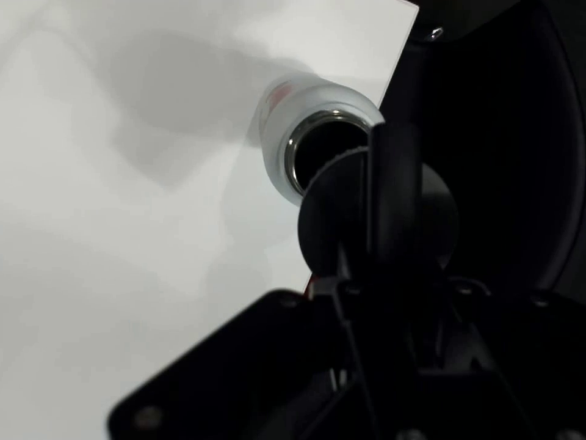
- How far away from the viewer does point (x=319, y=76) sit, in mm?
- The camera is 492 mm from point (x=319, y=76).
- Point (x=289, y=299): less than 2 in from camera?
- no
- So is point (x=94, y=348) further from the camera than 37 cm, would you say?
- yes
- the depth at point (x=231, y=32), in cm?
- Close to 46.6 cm.
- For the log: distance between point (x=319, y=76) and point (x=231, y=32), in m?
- ~0.103 m
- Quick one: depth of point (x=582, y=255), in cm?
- I'd estimate 156.2 cm.
